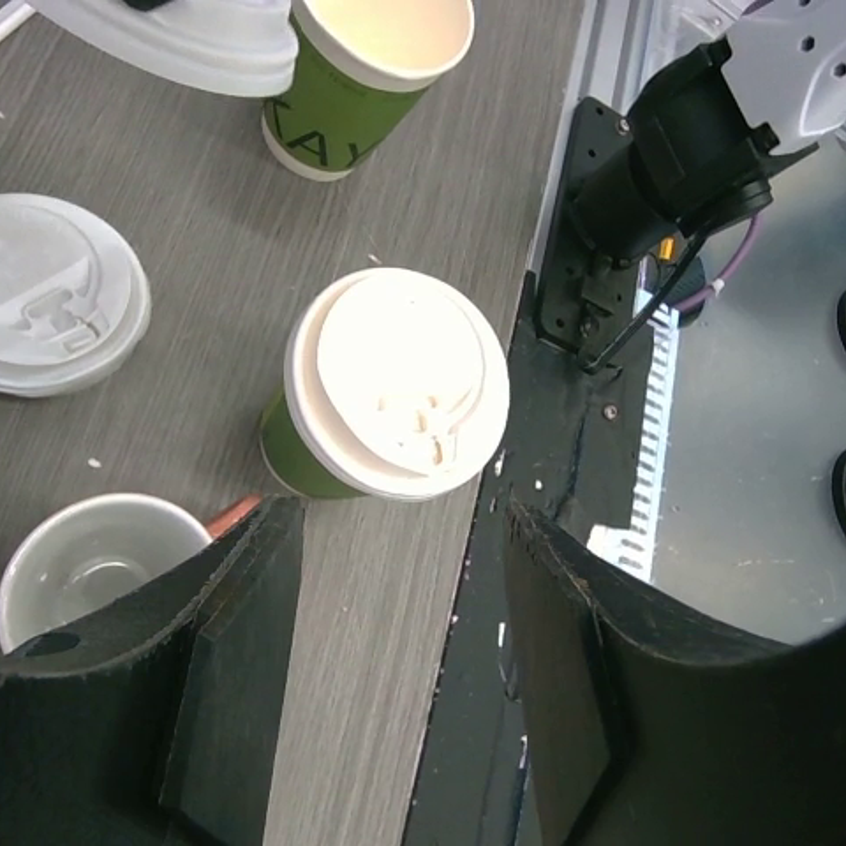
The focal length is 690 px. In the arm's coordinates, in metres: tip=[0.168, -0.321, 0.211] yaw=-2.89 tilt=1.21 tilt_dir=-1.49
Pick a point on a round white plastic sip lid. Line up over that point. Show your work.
Round white plastic sip lid: at (29, 289)
Where the gripper would land: (232, 579)
Offset right in the picture ≈ -0.097 m
Offset up in the picture ≈ 0.112 m
Picture right, in the arm's axes = (cos(yaw), sin(yaw)) = (cos(-2.89), sin(-2.89)) = (-0.969, -0.249)
Picture up, in the arm's axes = (-sin(yaw), cos(yaw)) = (0.249, -0.969)
Move = offset right × picture right + offset up × picture up = -0.097 × (-0.969, -0.249) + 0.112 × (0.249, -0.969) = (0.122, -0.084) m
Goal = tip + move = (0.168, -0.321) + (0.122, -0.084) = (0.290, -0.405) m
Distance to move = √(0.122² + (-0.084)²) = 0.148 m
Lined up already (within 0.02 m)? 0.148 ≥ 0.02, so no
